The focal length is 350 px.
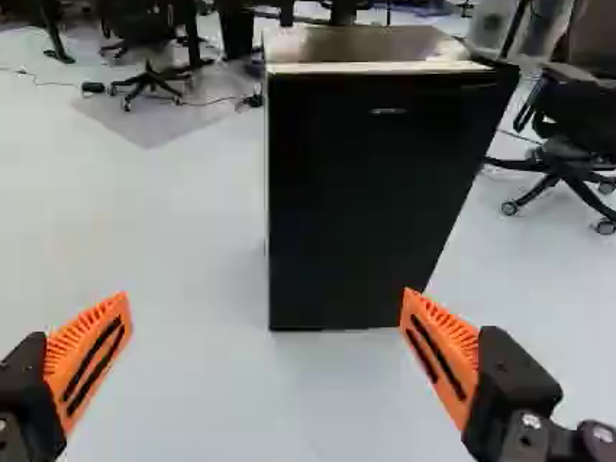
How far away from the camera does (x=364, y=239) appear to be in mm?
891

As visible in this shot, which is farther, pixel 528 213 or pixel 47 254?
pixel 528 213

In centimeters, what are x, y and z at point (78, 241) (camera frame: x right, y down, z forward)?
(-95.5, 4.5, 134.0)

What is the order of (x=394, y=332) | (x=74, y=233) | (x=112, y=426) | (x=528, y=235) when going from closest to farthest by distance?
(x=112, y=426), (x=394, y=332), (x=74, y=233), (x=528, y=235)

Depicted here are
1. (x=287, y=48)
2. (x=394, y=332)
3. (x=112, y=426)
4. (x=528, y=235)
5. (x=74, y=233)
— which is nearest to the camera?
(x=287, y=48)

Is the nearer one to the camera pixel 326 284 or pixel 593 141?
pixel 326 284

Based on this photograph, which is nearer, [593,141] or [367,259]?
[367,259]

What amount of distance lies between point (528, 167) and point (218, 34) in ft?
12.500

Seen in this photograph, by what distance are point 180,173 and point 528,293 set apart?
1611mm

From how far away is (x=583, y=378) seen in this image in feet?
3.617

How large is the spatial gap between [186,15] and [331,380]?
303.1cm

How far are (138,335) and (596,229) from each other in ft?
6.293

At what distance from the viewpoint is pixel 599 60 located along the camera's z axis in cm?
148.0

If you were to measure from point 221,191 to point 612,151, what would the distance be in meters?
1.582

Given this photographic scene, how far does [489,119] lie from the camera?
72.0 centimetres

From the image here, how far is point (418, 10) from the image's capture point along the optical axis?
5746 mm

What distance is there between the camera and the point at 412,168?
0.769 metres

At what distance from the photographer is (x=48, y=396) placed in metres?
0.106

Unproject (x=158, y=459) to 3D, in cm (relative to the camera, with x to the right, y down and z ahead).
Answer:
(-36.4, 56.1, 81.1)

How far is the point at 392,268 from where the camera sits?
0.981 metres

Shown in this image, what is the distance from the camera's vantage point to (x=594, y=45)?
1.454 metres

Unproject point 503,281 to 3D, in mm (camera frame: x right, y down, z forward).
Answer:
(716, 188, 1371)

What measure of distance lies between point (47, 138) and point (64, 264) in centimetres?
125.3
